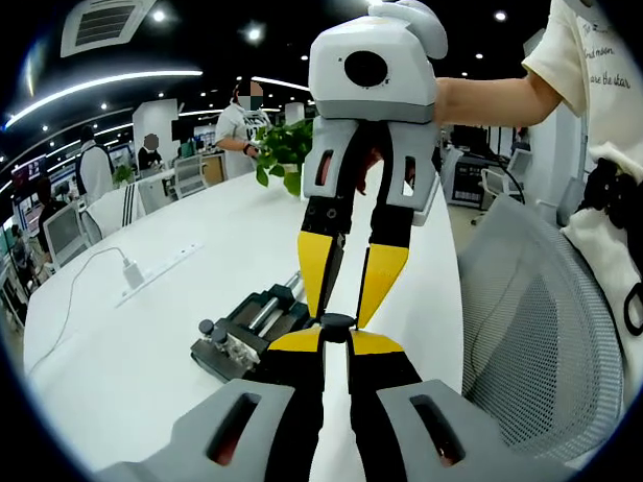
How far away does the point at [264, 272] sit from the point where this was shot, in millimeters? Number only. 401
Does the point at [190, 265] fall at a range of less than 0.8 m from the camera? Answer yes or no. Yes
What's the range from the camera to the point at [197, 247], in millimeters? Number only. 507
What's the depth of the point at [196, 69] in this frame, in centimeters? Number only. 291.8
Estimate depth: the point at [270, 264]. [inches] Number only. 16.8
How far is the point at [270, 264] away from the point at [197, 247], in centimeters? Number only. 23.5
